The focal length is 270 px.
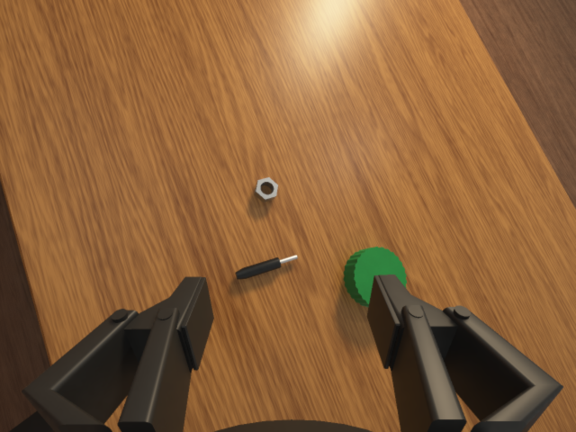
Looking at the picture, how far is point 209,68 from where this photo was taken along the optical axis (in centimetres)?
26.8

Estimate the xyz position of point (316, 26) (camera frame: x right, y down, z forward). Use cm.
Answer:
(3.5, -23.1, 32.4)

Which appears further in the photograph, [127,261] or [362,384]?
[362,384]

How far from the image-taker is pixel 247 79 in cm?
27.8

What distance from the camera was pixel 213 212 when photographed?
0.234 m

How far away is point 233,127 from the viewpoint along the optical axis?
260 millimetres

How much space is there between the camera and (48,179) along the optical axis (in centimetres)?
20.5

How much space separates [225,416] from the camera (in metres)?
0.200

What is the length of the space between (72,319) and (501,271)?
42.4cm

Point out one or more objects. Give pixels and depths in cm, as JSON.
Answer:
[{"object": "nut", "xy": [268, 184], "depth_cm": 24.9}, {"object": "cap", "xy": [368, 267], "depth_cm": 24.2}, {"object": "plug", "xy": [262, 267], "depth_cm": 22.5}]

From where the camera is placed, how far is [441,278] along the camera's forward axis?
28.6 centimetres

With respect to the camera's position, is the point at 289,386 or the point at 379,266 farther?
the point at 379,266

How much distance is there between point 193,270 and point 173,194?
0.221 feet

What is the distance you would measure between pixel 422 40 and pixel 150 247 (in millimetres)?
438

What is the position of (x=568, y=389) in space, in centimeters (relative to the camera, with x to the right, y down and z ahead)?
(31.6, 19.5, 29.9)

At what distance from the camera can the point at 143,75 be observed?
0.810ft

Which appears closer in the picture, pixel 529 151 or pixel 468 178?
pixel 468 178

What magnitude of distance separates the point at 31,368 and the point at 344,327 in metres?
0.865
